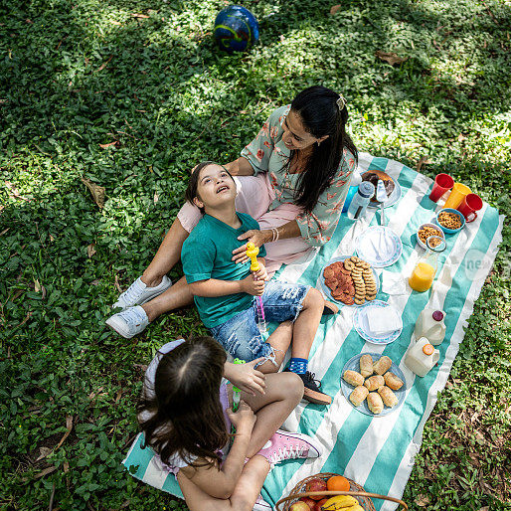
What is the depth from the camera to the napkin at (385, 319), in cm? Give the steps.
Edge pixels: (367, 321), (401, 321)
Physical span parallel to the image plane ≈ 28.3 cm
Apparent span = 401 − 367 = 34 px
Focal length ≈ 460 px
Distance from the camera = focal length × physical span / apparent span = 460 × 28.3 / 34 = 382.9 cm
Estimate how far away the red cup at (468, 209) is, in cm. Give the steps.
Edge pixels: (480, 197), (466, 221)
Physical span parallel to the image plane ≈ 26.9 cm
Apparent span = √((480 − 466)² + (221 − 197)²) = 28 px
Distance from the camera = focal length × physical span / apparent span = 460 × 26.9 / 28 = 441.9 cm
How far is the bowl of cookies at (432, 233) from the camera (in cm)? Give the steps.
Edge pixels: (416, 237), (444, 237)
Physical span parallel to the image plane ≈ 26.8 cm
Apparent span = 444 − 416 = 28 px
Distance from the camera = focal length × physical span / apparent span = 460 × 26.8 / 28 = 440.3 cm
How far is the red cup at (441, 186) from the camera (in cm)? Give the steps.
Edge pixels: (428, 197), (450, 176)
Physical span parallel to the image plane ≈ 30.4 cm
Apparent span = √((450 − 428)² + (197 − 176)²) = 30 px
Distance from the camera = focal length × physical span / apparent span = 460 × 30.4 / 30 = 466.1 cm
